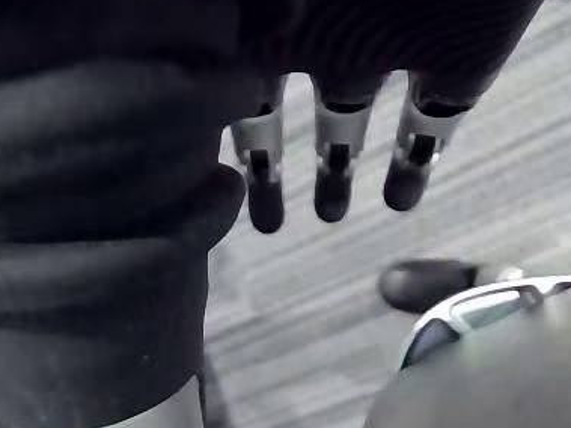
Estimate the real-world distance between point (564, 241) and point (208, 401).
51.5 centimetres.
Estimate the distance from the camera to point (353, 305).
58.4 centimetres.
Let me know the depth of point (323, 275).
60.5 centimetres.
